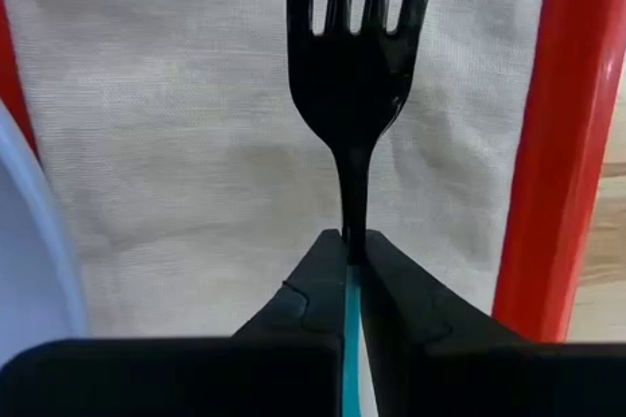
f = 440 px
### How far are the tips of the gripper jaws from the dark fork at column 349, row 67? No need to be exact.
About 0.05 m.

